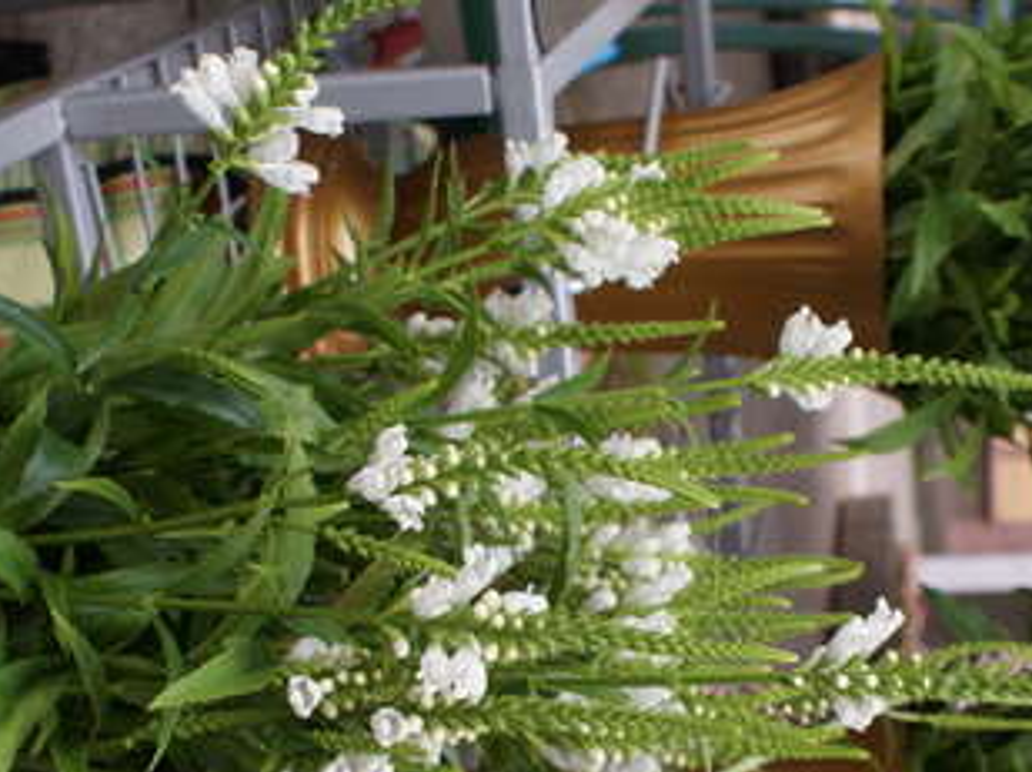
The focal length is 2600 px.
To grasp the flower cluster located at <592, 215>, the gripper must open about 54 mm.
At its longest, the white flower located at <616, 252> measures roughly 49 mm.
